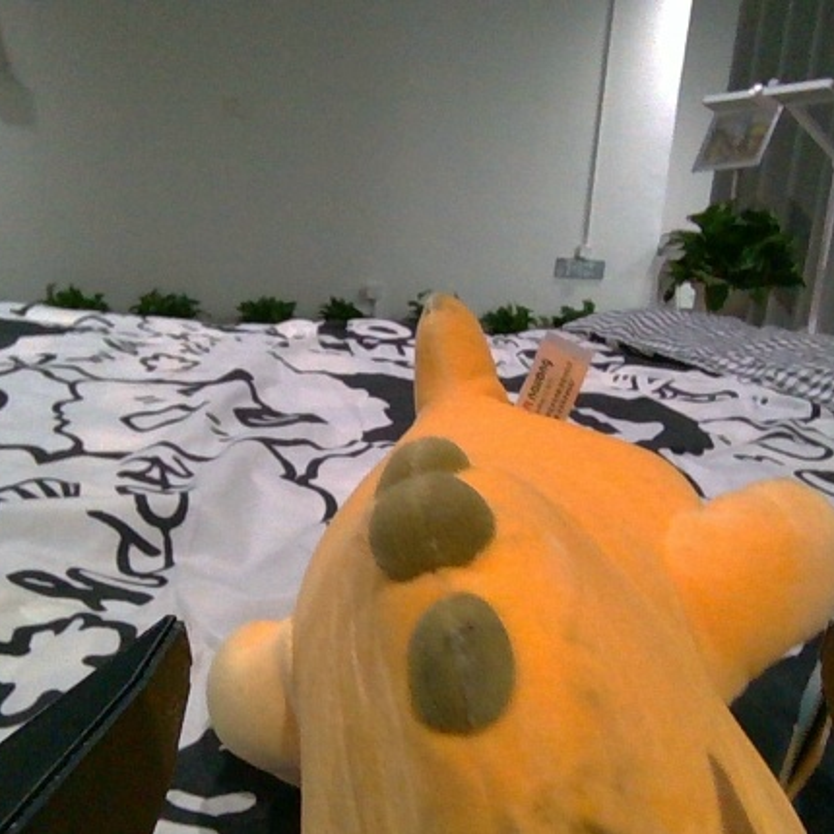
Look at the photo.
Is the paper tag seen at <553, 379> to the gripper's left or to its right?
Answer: right
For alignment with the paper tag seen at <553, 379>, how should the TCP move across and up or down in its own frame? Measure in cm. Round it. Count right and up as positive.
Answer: [4, -5]
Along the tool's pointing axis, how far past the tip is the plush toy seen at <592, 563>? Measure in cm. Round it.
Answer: 4
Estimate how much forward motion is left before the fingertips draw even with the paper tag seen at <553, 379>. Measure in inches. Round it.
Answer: 8
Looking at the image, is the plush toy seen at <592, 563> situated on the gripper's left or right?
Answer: right
